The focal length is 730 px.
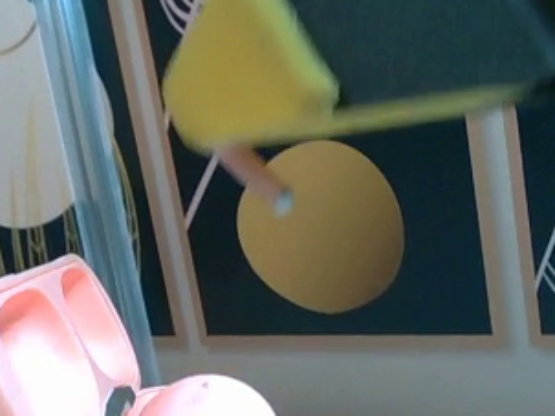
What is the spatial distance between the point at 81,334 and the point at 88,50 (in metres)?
0.772

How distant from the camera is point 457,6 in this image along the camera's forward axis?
118 mm

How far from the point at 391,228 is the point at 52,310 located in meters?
0.662

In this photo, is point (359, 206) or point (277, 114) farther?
point (359, 206)

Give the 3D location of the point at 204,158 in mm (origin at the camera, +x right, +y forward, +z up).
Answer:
(-80, 785, 53)

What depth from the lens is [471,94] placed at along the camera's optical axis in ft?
0.391

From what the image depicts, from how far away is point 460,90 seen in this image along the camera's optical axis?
11.9 centimetres

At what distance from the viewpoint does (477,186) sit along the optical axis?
0.688 metres

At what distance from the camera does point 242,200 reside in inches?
30.70

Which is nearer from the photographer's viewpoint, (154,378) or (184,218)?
(184,218)

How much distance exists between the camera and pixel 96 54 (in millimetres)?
805

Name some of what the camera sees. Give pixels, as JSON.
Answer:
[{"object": "pink stem", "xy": [257, 176]}]

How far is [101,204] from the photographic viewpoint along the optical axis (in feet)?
2.700

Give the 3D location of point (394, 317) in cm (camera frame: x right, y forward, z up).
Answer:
(11.5, 74.4, -11.0)

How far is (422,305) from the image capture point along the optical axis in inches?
28.77

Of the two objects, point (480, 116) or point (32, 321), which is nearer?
point (32, 321)

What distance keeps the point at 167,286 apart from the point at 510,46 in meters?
0.749

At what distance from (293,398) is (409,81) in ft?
2.374
